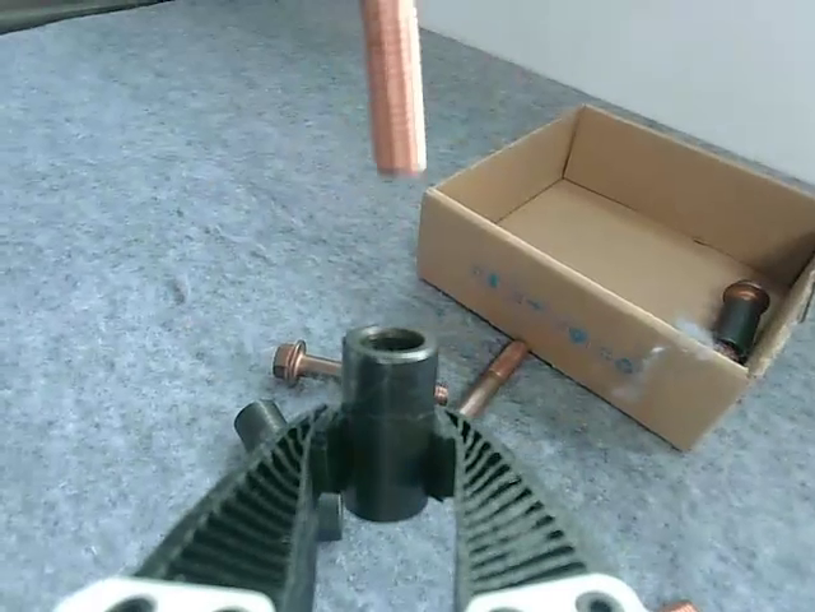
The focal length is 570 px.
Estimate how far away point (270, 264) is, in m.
0.302
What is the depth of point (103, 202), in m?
0.332
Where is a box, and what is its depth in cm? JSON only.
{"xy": [595, 239], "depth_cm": 33.4}
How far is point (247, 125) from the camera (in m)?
0.412
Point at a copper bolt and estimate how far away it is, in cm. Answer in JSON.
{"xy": [293, 364], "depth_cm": 23.8}
